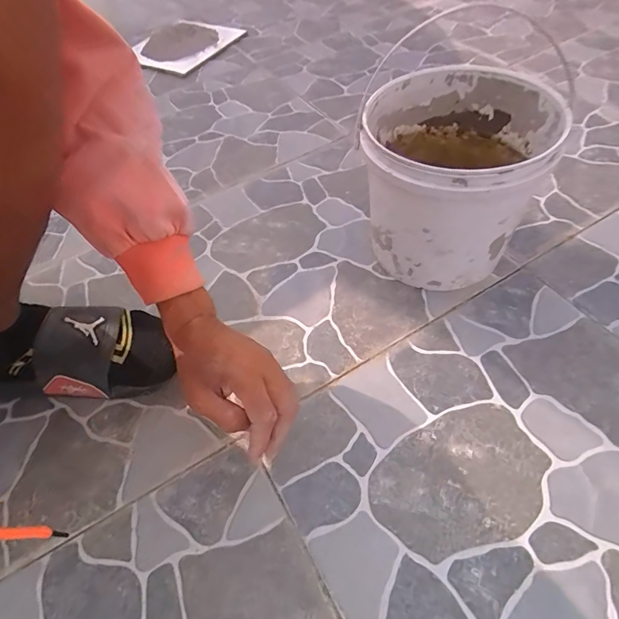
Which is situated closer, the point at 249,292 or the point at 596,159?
the point at 249,292

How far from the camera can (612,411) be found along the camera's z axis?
400 millimetres

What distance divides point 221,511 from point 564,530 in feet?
1.015

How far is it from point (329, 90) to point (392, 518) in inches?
32.00

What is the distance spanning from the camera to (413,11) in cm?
107.8

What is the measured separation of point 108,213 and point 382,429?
0.325 metres

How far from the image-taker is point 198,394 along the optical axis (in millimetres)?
338

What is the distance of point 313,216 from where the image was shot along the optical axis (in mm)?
611

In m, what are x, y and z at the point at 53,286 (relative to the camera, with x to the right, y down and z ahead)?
(-0.368, -0.033, 0.569)

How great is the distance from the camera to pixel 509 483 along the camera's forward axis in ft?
1.210

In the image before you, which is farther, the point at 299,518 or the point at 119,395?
the point at 119,395

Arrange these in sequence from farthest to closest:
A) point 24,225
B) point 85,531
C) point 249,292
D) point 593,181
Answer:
point 593,181, point 249,292, point 85,531, point 24,225

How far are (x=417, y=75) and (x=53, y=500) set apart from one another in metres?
0.611

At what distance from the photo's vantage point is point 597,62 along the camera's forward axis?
930 millimetres

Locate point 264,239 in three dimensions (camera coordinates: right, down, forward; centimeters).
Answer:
(-6.6, -10.4, 58.7)

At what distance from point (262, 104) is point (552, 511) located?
79.8cm

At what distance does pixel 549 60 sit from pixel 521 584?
3.620 ft

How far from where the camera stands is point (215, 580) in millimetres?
350

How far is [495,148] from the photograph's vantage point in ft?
1.675

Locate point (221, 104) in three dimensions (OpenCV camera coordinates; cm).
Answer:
(-18.0, -42.1, 81.0)

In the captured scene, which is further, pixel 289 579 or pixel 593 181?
pixel 593 181

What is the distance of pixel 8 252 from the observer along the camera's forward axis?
0.952 feet

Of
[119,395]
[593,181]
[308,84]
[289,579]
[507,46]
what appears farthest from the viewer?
[507,46]
